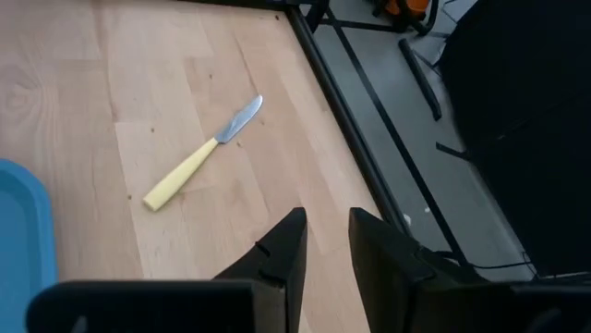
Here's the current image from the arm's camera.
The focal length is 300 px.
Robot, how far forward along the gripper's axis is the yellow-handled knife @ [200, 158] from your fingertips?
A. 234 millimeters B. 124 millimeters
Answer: A
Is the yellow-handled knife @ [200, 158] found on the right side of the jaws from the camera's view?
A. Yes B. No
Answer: B
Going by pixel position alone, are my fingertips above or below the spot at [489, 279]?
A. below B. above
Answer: B
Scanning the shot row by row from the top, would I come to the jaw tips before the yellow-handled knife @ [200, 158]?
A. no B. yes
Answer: A
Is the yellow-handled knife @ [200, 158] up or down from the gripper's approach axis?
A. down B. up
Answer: A
